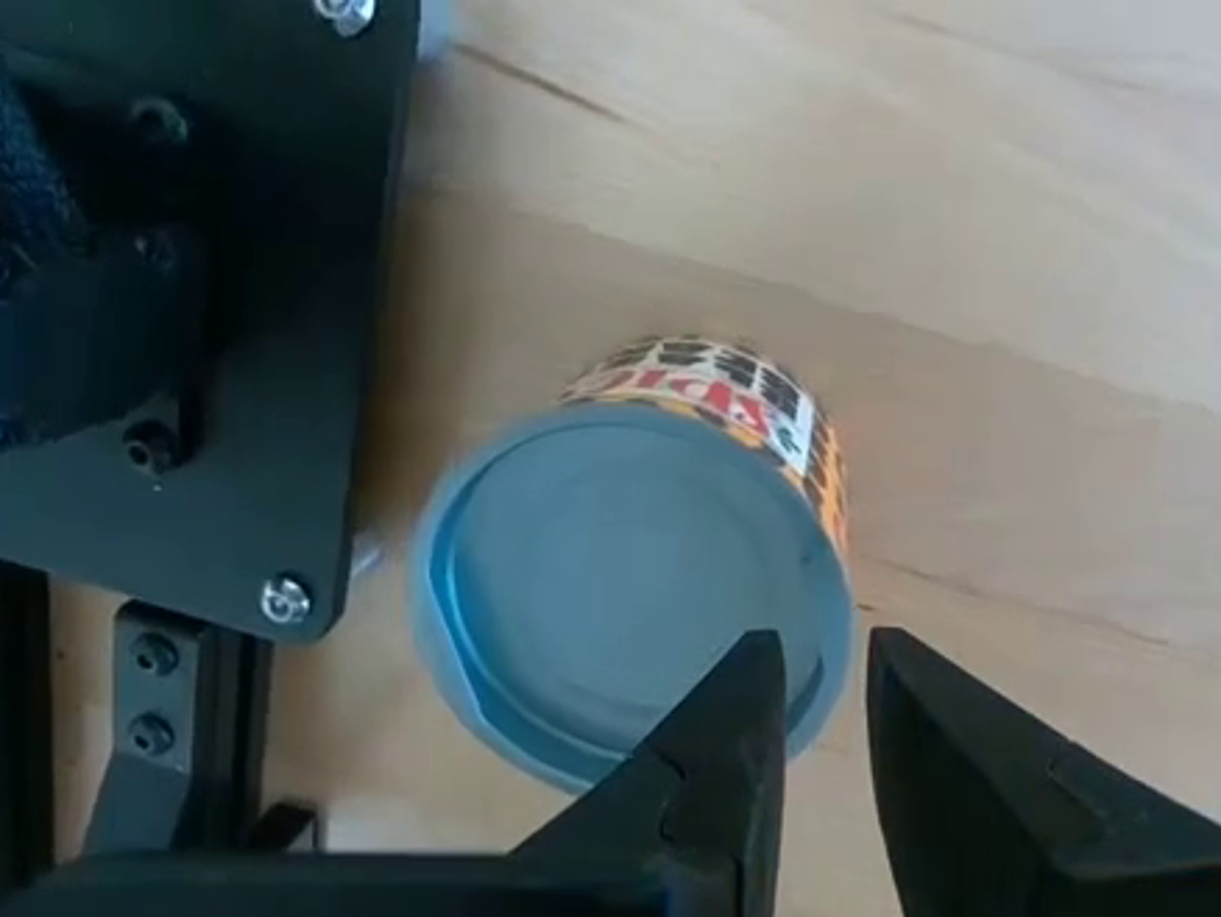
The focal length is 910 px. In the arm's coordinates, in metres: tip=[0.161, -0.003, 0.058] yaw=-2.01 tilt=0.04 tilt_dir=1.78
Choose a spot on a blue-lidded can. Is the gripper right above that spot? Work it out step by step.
Blue-lidded can: at (625, 597)
Going straight down, the gripper lands at: (806, 606)
Gap right in the image: about -0.026 m
Gap up in the image: about -0.002 m
Image right, in the arm's axes = (cos(yaw), sin(yaw)) = (cos(-2.01), sin(-2.01)) = (-0.425, -0.905)
Image up, in the arm's axes = (-sin(yaw), cos(yaw)) = (0.905, -0.425)
Move = gap right * image right + gap up * image up = -0.026 * (-0.425, -0.905) + (-0.002) * (0.905, -0.425) = (0.009, 0.024) m
Target = tip + move = (0.161, -0.003) + (0.009, 0.024) = (0.170, 0.021) m
Distance to move = sqrt(0.009^2 + 0.024^2) = 0.026 m
Lined up (within 0.02 m)? 0.026 >= 0.02, so no
